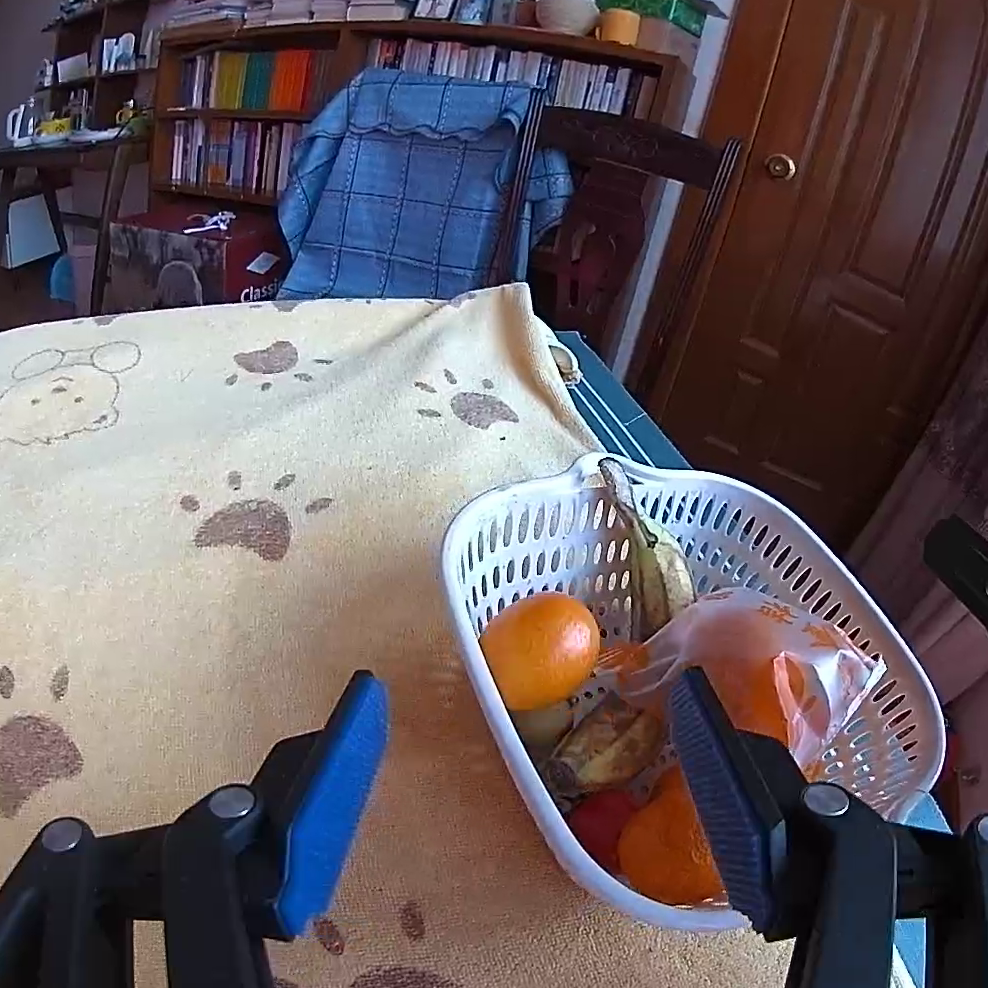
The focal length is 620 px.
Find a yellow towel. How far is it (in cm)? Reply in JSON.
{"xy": [53, 569], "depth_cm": 21.5}
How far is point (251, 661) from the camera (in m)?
0.218
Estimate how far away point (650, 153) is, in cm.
97.2
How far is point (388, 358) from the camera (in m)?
0.398
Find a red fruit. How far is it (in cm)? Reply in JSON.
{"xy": [597, 817], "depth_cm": 17.9}
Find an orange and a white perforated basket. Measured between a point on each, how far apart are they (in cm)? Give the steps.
Orange: at (542, 646), depth ≈ 19.6 cm
White perforated basket: at (553, 533), depth ≈ 24.1 cm
Gap in the image plane ≈ 3.6 cm
Depth gap = 24.1 − 19.6 = 4.5 cm
Total distance = √(gap in the image plane² + depth gap²) = √(3.6² + 4.5²) = 5.8 cm
